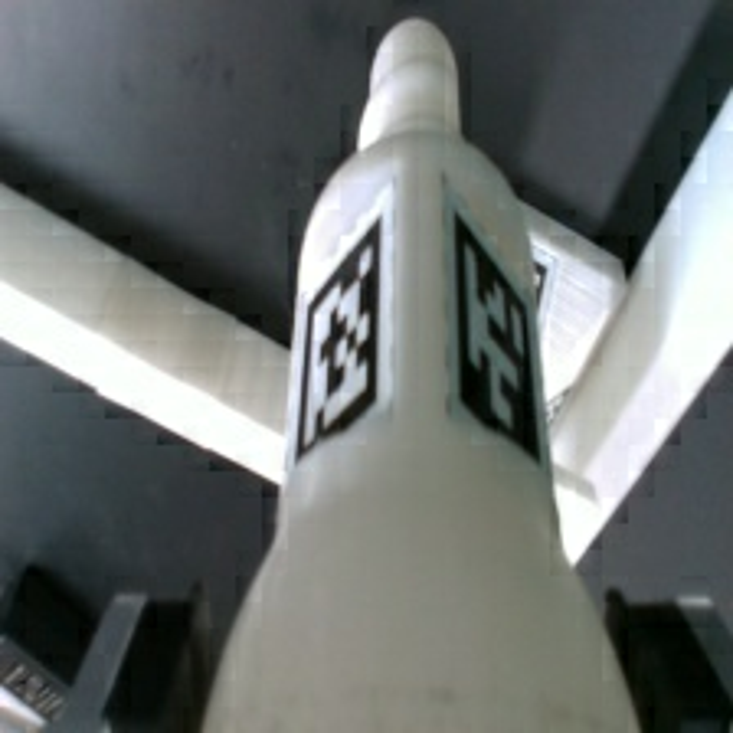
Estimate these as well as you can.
In the actual world, the spot at pixel (708, 119) is how far from the spot at pixel (469, 129) (m)? Round it. about 0.08 m
Looking from the camera, how much further away is the spot at pixel (705, 479) than the spot at pixel (70, 319) (m)? Round it. about 0.04 m
distance camera the spot at pixel (165, 161)
(Unit: m) Round it. about 0.22 m
